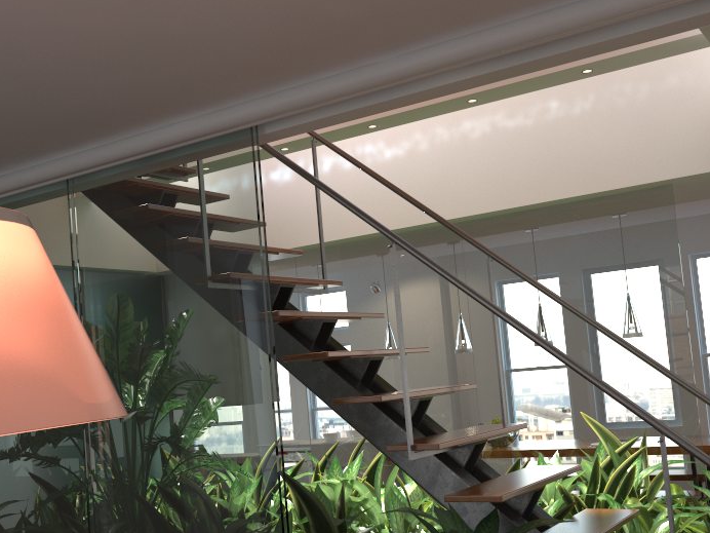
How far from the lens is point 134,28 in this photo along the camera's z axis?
7.61 ft

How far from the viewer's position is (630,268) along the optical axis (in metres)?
4.85

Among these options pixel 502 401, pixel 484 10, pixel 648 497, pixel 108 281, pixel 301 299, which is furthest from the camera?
pixel 301 299

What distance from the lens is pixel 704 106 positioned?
180 inches

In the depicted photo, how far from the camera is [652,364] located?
131 inches

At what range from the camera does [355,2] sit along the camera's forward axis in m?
2.30

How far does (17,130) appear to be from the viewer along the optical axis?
3083 millimetres

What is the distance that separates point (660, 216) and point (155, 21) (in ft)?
10.7

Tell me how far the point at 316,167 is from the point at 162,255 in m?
1.13

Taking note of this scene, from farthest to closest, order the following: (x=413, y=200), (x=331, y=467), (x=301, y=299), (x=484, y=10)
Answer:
(x=301, y=299) > (x=331, y=467) > (x=413, y=200) > (x=484, y=10)

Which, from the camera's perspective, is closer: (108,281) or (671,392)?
(108,281)

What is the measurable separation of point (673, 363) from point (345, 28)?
9.88 ft

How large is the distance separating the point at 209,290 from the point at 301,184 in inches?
108

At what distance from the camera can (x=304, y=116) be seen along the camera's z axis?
304 centimetres

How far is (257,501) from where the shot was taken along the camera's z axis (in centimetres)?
298

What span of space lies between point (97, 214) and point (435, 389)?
1.44m

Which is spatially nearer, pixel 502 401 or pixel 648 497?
pixel 502 401

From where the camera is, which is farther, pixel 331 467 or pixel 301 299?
pixel 301 299

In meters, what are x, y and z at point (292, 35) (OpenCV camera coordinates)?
(-0.17, -0.62, 2.47)

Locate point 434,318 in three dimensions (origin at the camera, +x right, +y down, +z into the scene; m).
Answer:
(0.47, 0.31, 5.43)

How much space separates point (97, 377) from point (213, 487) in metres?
2.22

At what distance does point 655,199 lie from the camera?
4.80 metres

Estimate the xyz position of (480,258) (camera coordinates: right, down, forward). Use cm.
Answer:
(73, -5, 530)
